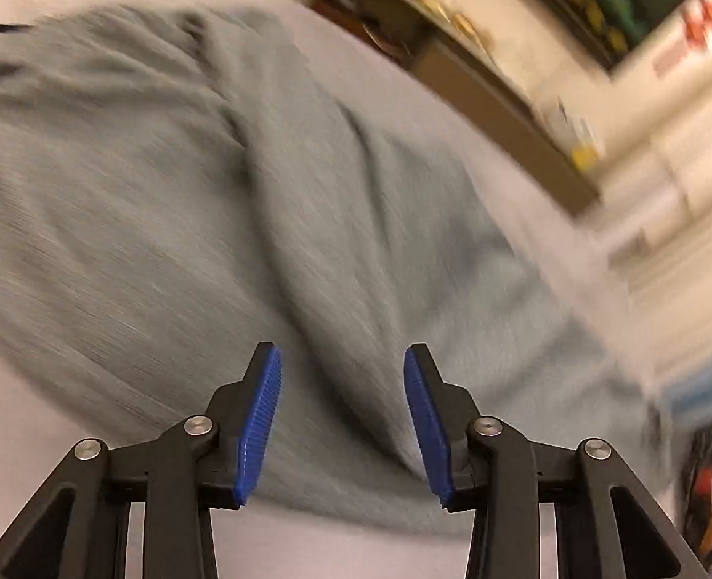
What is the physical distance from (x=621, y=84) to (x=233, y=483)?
232.4 centimetres

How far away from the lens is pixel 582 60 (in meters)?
1.440

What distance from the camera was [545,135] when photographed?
1540 mm

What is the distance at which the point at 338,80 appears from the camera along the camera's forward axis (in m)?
0.437

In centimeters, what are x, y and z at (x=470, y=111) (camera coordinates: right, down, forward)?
(51.5, -77.2, 149.3)

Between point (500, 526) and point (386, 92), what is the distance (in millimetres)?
555

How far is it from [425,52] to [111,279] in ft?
5.169

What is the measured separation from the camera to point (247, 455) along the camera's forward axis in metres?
0.077

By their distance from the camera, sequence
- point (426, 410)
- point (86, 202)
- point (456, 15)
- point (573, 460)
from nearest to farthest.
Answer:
point (573, 460), point (426, 410), point (86, 202), point (456, 15)

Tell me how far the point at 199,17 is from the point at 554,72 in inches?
75.93

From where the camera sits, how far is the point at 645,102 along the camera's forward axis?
149.8 centimetres

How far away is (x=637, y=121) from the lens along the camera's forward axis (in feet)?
5.240

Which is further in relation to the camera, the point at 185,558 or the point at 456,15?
the point at 456,15

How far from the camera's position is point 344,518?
7.53 inches

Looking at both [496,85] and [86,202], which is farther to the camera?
[496,85]

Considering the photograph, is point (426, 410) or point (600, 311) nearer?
point (426, 410)

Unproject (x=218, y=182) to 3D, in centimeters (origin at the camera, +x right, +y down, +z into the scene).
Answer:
(-8.6, -6.7, 22.2)

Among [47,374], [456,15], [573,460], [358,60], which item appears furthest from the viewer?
[456,15]

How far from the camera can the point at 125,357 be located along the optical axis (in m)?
0.158

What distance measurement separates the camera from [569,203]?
1766 millimetres

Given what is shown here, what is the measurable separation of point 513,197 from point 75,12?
68.1 cm

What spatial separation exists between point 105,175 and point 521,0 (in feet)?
6.327

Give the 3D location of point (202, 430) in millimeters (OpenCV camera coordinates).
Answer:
(-33, 32, 76)
